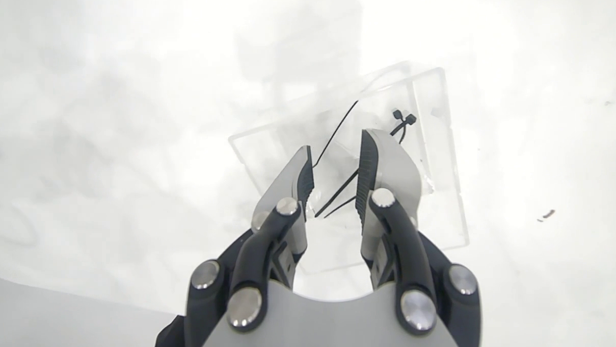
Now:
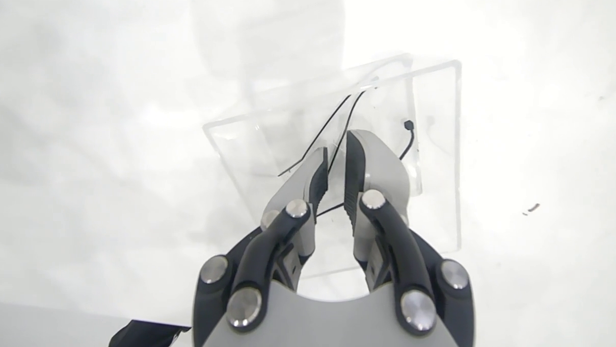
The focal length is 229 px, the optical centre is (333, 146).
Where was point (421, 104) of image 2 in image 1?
[426, 107]
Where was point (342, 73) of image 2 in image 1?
[348, 83]
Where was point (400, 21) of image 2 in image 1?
[398, 33]
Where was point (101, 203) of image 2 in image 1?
[149, 209]
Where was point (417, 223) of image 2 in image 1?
[433, 223]
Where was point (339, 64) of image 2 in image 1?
[345, 76]
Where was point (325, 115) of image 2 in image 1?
[335, 123]
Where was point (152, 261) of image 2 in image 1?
[191, 260]
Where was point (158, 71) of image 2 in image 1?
[192, 94]
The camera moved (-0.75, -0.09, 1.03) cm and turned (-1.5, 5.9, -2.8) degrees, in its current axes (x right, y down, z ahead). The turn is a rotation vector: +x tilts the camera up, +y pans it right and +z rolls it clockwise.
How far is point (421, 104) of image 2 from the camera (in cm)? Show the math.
In image 1: (426, 107)
Lens distortion: small
With the camera's turn undone = (426, 107) rotated by (1.5, -5.9, 2.8) degrees = (402, 106)
Disparity in x = 402 - 421 = -19 px
Pixels from centre = 402 - 333 = 69 px
Depth = (focal length * move right - pixels from centre * move ahead) / disparity = (229 * (-0.75) - 69 * 1.03) / (-19) = (-171.75 - 71.07) / (-19) = -242.82 / (-19) = 12.8 cm
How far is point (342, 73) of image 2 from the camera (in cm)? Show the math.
In image 1: (348, 83)
Lens distortion: small
With the camera's turn undone = (348, 83) rotated by (1.5, -5.9, 2.8) degrees = (328, 77)
Disparity in x = 328 - 342 = -14 px
Pixels from centre = 328 - 333 = -5 px
Depth = (focal length * move right - pixels from centre * move ahead) / disparity = (229 * (-0.75) - (-5) * 1.03) / (-14) = (-171.75 - (-5.15)) / (-14) = -166.6 / (-14) = 11.9 cm
